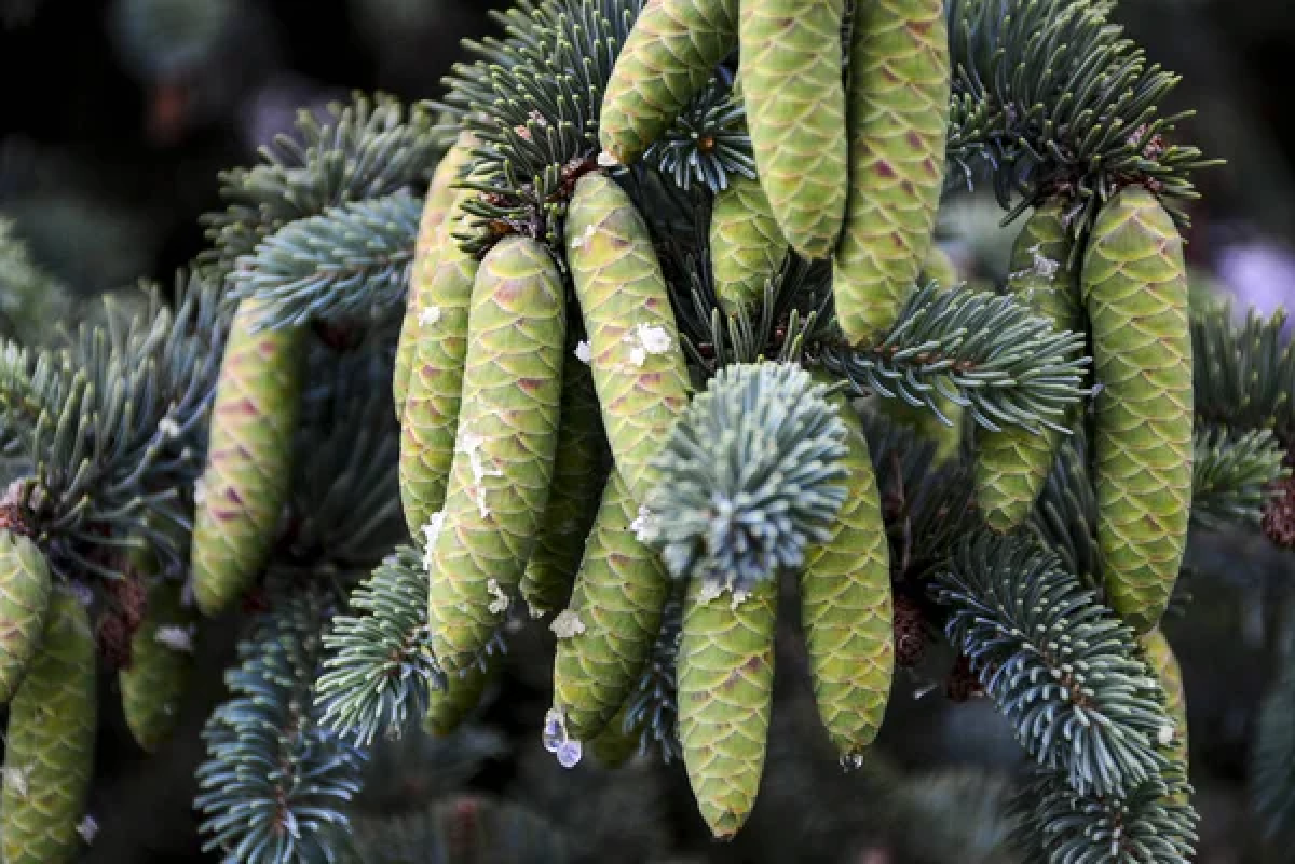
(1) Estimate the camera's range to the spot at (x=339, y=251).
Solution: The depth is 48.3 cm.
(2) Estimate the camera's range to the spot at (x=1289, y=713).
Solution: The depth is 54.6 cm.
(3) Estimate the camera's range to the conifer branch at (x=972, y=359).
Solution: The depth is 41.1 cm.
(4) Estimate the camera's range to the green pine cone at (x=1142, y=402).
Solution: The depth is 41.4 cm.
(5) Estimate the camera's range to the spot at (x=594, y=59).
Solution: The depth is 42.5 cm.
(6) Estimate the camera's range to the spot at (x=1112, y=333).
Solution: The depth is 41.7 cm.
